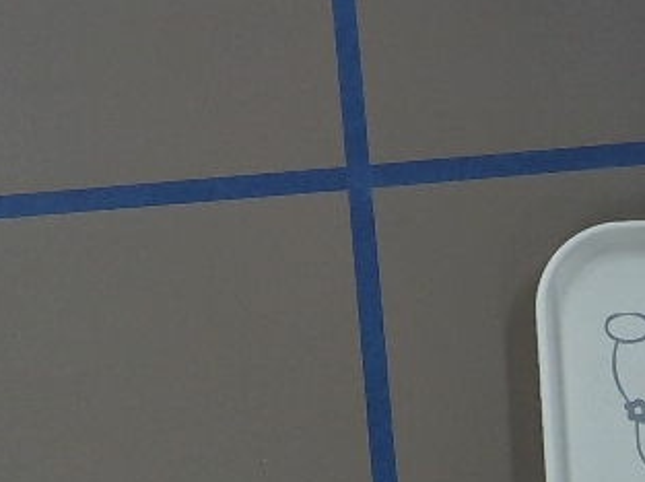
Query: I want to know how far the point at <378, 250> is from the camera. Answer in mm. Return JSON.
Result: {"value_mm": 396}
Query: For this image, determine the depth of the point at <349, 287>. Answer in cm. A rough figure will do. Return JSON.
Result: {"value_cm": 39}
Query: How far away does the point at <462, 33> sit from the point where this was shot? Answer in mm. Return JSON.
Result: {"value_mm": 408}
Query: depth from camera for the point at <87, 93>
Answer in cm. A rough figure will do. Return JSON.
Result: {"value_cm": 41}
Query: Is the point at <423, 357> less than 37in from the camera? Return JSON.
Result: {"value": true}
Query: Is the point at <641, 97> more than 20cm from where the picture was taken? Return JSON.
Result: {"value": true}
